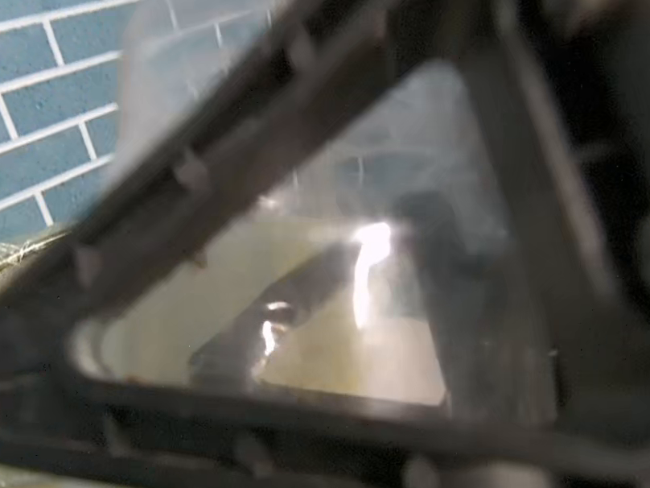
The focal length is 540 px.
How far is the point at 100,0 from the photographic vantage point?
1.679ft

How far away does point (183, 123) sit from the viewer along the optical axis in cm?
5.6

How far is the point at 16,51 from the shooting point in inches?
18.03

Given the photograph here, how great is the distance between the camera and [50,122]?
48.8cm

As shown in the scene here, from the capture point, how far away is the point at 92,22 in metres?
0.51
